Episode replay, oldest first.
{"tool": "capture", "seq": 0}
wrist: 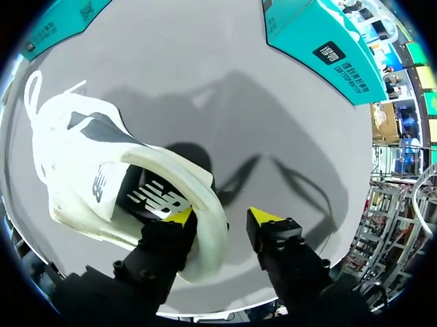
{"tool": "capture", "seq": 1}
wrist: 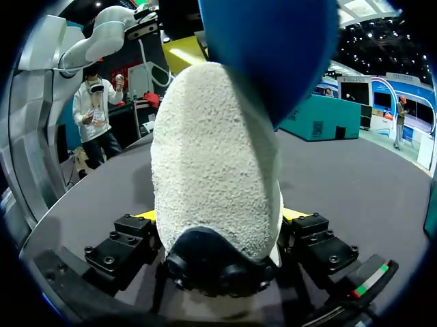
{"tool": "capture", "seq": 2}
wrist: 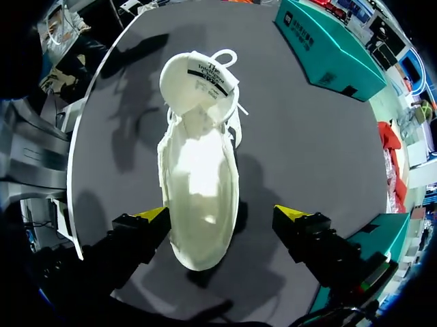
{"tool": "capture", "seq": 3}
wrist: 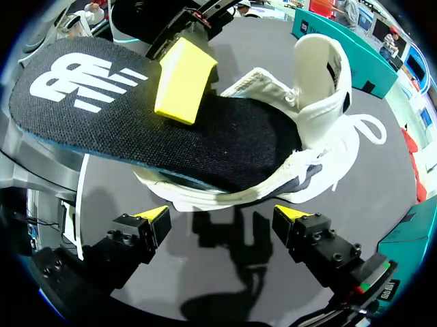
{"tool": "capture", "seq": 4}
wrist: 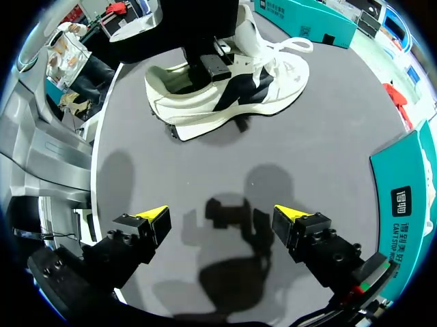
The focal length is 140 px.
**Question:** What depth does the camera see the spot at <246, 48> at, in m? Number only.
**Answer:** 0.136

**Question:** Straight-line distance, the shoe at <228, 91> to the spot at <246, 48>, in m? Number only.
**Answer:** 0.062

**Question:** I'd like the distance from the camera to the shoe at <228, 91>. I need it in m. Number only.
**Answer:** 0.169

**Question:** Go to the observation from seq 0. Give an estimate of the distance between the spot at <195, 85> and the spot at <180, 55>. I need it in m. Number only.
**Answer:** 0.058

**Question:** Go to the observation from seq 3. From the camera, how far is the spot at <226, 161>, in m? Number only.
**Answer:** 0.083

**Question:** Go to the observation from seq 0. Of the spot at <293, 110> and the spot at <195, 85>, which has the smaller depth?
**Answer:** spot at <195, 85>

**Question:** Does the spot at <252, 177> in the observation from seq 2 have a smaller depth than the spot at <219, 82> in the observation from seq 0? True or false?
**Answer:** false

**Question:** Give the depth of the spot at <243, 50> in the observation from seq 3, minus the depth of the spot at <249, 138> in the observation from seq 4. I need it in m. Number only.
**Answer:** 0.093

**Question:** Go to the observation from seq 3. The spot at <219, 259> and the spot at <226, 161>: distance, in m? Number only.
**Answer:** 0.145

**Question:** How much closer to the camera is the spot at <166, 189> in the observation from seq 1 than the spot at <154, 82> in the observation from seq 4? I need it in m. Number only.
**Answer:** 0.093

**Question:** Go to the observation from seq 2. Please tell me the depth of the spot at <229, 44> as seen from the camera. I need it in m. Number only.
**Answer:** 0.300

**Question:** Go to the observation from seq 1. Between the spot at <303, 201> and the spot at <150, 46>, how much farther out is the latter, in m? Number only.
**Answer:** 3.341

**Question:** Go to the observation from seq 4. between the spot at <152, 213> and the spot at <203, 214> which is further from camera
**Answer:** spot at <203, 214>

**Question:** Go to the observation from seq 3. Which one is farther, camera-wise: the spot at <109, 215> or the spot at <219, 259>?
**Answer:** spot at <109, 215>

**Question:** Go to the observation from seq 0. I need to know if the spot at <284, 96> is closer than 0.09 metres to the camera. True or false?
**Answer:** false

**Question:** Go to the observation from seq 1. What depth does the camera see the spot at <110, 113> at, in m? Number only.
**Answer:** 1.638

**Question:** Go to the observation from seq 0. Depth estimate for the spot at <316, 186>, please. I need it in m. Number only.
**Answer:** 0.239

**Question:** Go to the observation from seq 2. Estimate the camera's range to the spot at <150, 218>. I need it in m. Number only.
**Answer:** 0.079

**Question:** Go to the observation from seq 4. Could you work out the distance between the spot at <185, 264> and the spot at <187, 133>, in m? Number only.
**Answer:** 0.218

